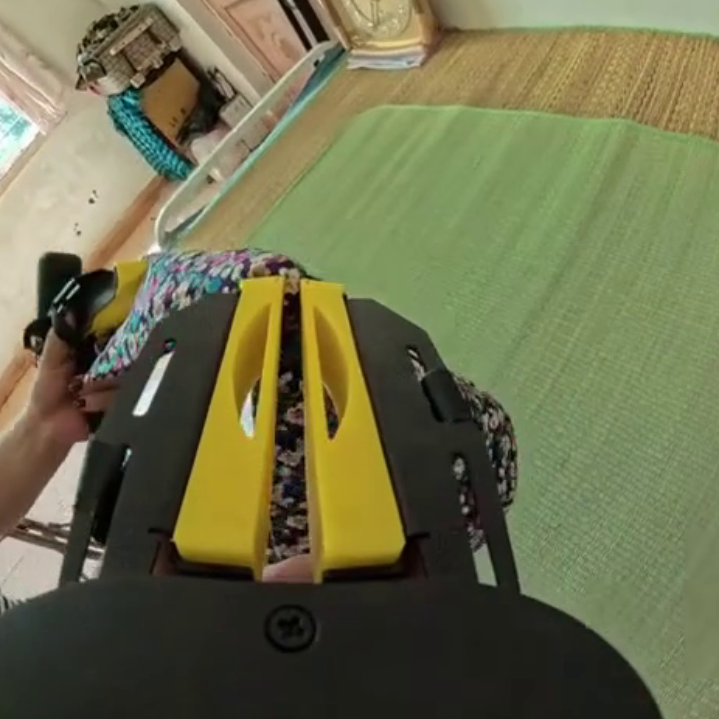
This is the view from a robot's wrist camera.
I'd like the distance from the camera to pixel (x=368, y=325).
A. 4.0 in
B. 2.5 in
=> A.
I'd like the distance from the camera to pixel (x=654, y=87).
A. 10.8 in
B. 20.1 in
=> B.
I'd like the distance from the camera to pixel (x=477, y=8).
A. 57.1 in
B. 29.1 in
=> B.
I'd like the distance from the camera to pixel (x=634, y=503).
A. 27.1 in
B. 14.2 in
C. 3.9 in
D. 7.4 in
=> B.
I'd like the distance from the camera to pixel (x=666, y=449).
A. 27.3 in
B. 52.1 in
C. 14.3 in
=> C.
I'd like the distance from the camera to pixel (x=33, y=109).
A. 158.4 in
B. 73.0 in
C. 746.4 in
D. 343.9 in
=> B.
